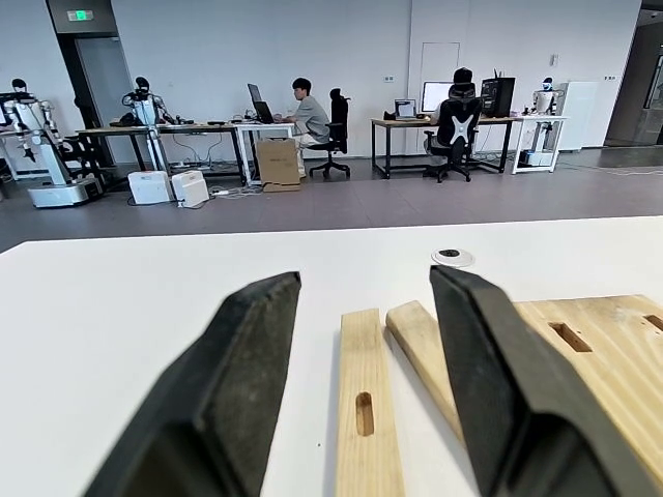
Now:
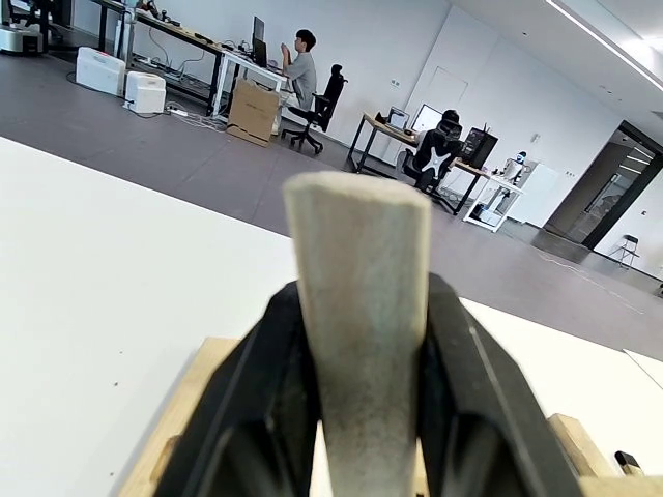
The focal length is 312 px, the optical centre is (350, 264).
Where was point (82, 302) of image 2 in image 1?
hidden
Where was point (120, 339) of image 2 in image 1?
hidden
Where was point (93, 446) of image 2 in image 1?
[295, 422]
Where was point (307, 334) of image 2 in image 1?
on the gripper
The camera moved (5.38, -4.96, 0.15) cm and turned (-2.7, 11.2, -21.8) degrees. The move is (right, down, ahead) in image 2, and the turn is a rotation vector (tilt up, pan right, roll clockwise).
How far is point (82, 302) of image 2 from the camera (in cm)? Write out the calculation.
Match in image 1: hidden, so can't triangulate
Estimated depth: about 28.3 cm
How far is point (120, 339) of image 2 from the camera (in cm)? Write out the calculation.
Match in image 1: hidden, so can't triangulate
Estimated depth: about 26.9 cm
